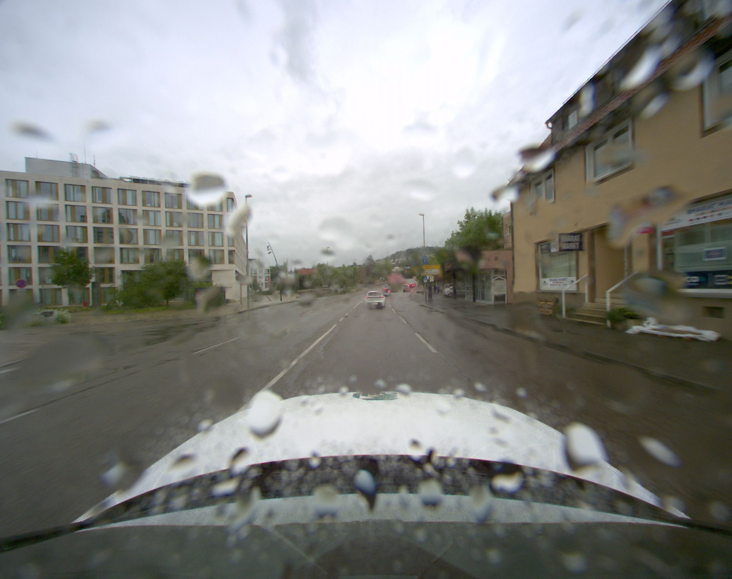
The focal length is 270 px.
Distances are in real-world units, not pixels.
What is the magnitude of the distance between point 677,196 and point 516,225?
328 inches

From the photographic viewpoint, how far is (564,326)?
9596 millimetres

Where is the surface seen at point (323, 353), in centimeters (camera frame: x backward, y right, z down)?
(-670, -117, 157)

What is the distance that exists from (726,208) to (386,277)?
26.9 metres

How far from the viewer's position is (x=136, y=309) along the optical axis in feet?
105

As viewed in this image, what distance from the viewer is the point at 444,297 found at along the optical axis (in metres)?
31.6

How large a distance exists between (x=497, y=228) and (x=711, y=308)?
28.0m

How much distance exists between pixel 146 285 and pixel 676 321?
128 feet

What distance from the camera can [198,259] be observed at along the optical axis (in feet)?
165

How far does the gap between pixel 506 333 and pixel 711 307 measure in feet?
15.5

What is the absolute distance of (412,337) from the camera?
8652 mm

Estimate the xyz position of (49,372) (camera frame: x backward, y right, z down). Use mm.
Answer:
(-6067, -7115, 1844)

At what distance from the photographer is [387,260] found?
1273 inches

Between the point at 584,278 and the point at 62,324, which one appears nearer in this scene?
the point at 584,278

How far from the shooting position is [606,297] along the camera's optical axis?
9.98 metres

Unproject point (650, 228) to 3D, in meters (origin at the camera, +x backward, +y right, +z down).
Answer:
(-7.84, 7.99, -1.67)

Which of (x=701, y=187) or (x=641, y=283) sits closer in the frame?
(x=701, y=187)

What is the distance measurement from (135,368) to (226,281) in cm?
5075

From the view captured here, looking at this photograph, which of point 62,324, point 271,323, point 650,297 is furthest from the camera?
point 62,324

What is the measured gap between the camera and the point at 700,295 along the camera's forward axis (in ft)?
22.1

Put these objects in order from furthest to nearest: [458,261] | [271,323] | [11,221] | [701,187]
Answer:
[11,221], [458,261], [271,323], [701,187]

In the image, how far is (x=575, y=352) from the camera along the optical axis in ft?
21.0

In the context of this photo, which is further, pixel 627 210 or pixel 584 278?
pixel 584 278
